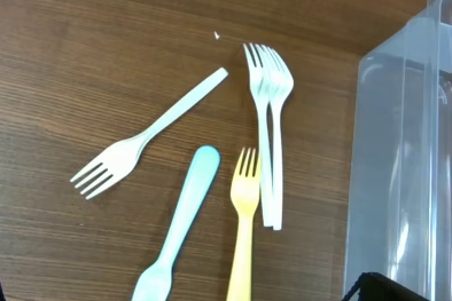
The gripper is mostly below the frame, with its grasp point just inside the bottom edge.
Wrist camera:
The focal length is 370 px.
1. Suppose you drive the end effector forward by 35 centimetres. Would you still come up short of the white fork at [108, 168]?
No.
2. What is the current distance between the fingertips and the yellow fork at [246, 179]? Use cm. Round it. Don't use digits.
Twenty-three centimetres.
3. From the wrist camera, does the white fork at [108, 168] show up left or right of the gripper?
Left.
